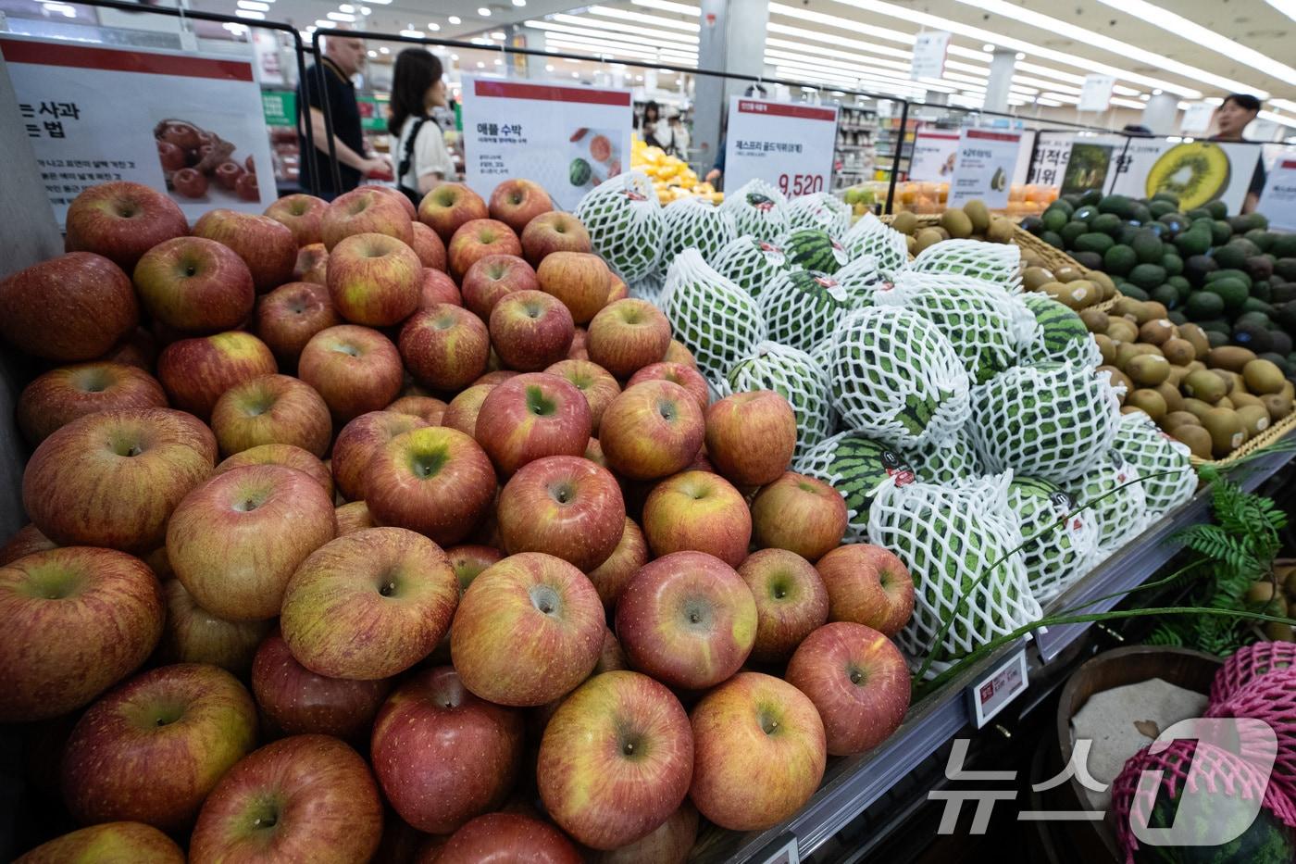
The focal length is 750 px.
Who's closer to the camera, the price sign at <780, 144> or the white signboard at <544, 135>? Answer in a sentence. Of the price sign at <780, 144> and the white signboard at <544, 135>, the lower depth value goes to the white signboard.
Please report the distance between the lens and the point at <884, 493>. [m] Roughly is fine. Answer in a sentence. The depth at the point at <884, 493> is 0.87m.
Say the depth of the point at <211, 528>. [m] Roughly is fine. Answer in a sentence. From where the picture was taken, the point at <211, 528> is about 0.63m away.
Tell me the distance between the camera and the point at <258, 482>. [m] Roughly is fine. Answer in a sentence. The camera is separated from the point at <258, 482> by 0.66m.
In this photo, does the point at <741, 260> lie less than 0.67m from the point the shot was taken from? no
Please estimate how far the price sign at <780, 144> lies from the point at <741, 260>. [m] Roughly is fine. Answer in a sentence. Measured point to point, the price sign at <780, 144> and the point at <741, 260> are 0.72m apart.
